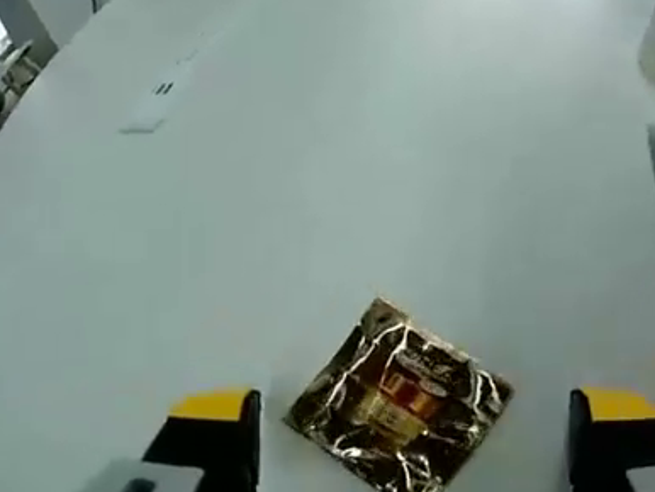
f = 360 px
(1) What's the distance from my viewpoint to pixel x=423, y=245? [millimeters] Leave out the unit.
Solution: 145
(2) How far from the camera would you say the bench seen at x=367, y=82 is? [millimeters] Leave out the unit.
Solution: 196
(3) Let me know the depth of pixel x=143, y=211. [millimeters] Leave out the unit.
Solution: 200
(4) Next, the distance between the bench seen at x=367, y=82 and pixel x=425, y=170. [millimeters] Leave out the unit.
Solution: 75
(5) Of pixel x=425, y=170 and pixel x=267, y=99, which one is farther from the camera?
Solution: pixel x=267, y=99
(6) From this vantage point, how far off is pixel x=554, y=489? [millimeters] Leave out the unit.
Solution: 90
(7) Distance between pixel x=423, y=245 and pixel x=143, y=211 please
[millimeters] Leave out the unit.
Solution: 165
